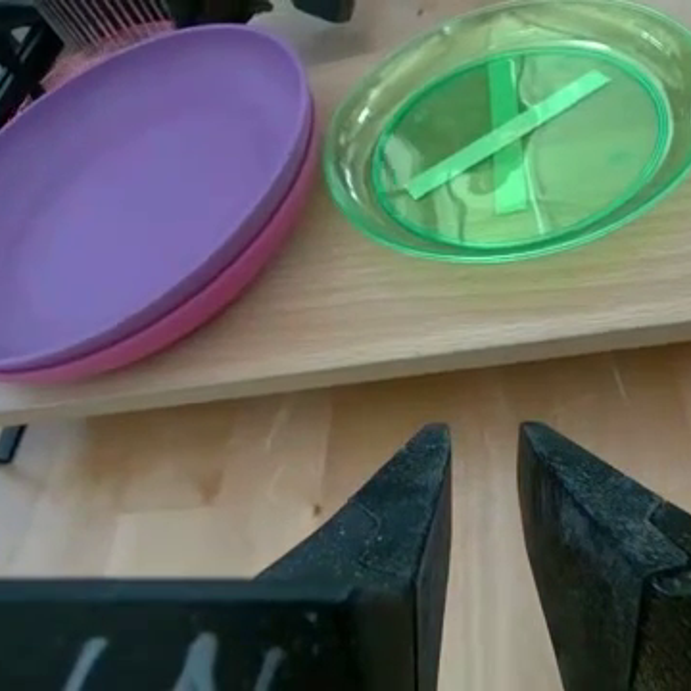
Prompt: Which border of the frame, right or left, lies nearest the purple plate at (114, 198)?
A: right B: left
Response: B

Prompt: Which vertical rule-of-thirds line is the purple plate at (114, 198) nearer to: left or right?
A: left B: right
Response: A

